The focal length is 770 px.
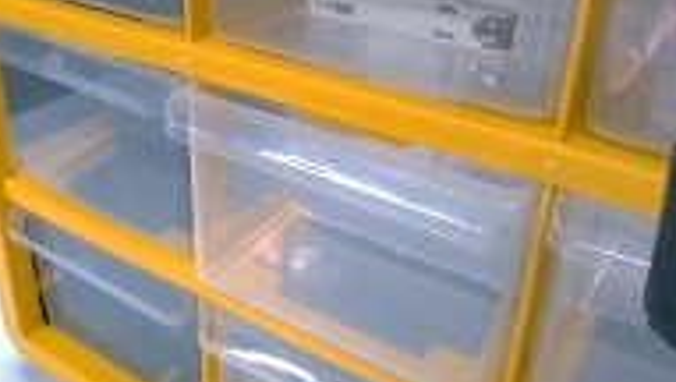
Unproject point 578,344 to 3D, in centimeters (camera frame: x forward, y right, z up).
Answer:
(23.0, 6.6, -4.3)

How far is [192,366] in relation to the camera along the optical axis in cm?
34.5

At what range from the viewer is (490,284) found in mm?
225

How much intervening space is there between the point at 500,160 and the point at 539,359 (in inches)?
2.63

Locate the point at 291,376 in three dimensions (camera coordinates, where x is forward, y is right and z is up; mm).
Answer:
(288, -18, -67)

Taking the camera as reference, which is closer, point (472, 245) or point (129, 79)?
point (472, 245)

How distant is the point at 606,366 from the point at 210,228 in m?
0.138

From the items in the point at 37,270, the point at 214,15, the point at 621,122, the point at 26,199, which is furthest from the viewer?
the point at 37,270

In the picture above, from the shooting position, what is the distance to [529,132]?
20.5cm

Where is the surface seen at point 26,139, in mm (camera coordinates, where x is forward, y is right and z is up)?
(334, -141, 23)

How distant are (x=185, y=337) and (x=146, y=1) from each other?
0.495 ft

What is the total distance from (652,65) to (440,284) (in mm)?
86

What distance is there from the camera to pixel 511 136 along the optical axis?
20.6cm

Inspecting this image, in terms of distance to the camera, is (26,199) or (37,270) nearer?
(26,199)

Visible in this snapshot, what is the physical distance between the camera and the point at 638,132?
196 millimetres

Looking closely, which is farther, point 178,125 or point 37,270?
point 37,270

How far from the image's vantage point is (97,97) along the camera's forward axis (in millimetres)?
294

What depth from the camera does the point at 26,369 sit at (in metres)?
0.410

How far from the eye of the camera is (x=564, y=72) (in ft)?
0.643

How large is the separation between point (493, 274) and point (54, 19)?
0.186 meters

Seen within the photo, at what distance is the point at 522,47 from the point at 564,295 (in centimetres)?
7.1

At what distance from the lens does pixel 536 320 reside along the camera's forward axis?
234 millimetres

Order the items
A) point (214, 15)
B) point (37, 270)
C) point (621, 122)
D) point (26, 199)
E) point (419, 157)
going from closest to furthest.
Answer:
point (621, 122) → point (419, 157) → point (214, 15) → point (26, 199) → point (37, 270)
